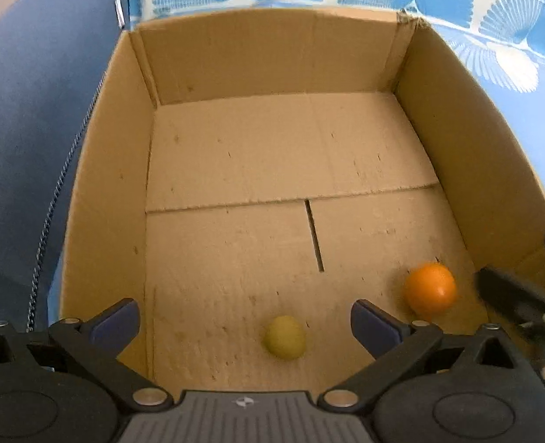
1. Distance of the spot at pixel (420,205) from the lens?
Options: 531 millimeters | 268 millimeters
268 millimeters
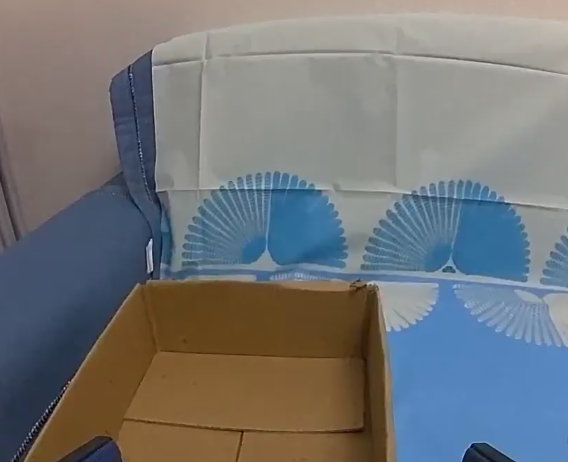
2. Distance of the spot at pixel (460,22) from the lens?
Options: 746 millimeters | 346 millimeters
746 millimeters
